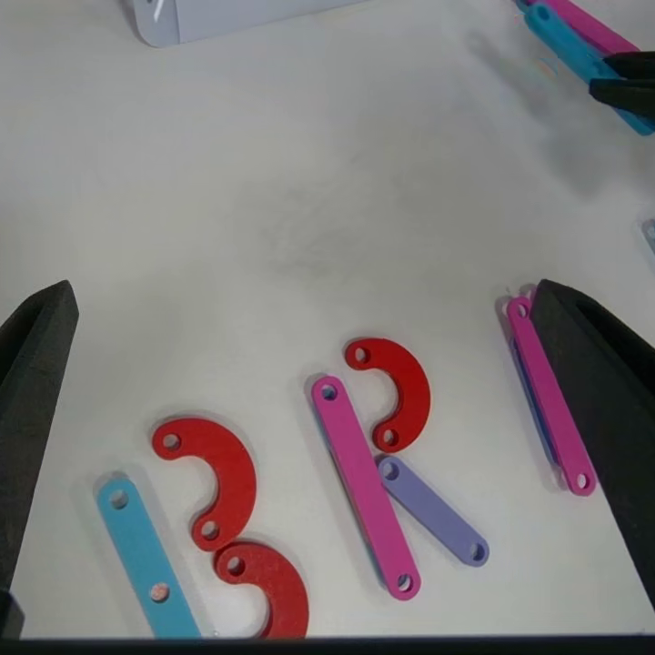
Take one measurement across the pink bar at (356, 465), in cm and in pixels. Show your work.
True size: about 13.0 cm
Edges: (322, 378), (408, 598)
Size in pixels = sqrt((408 - 322)^2 + (598 - 378)^2) = 236 px
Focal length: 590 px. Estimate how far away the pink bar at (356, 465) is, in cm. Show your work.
Distance from the camera = focal length * true size / size in pixels = 590 * 13.0 / 236 = 32.5 cm
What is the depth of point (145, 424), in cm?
31.5
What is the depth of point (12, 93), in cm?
33.6
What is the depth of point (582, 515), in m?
0.37
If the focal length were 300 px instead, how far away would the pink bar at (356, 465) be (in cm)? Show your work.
Distance from the camera = focal length * true size / size in pixels = 300 * 13.0 / 236 = 16.5 cm
